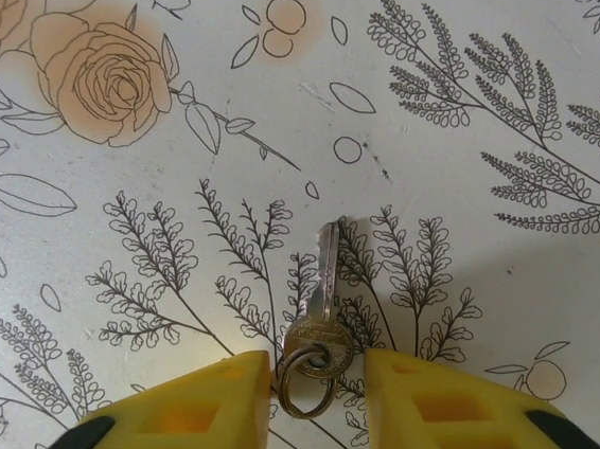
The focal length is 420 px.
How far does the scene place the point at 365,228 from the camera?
92 millimetres

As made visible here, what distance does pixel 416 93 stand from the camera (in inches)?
3.50

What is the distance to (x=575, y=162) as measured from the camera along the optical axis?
0.291 ft

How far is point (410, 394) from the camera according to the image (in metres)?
0.07

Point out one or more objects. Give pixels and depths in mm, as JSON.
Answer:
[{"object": "silver key", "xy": [325, 298], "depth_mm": 91}]

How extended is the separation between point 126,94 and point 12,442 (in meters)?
0.08

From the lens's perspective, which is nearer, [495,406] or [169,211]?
[495,406]

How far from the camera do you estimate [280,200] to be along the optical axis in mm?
92

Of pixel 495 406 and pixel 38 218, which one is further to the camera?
pixel 38 218

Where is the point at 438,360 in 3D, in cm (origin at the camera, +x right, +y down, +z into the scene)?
(3.1, 3.1, 9.3)

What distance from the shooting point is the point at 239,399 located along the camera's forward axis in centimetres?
7.1

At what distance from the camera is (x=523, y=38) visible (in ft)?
0.29

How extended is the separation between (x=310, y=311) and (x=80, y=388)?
5.6 centimetres

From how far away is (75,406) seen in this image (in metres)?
0.10

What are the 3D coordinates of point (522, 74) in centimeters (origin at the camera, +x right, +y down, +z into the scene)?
(4.9, -3.3, 8.8)

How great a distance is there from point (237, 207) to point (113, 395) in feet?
0.17
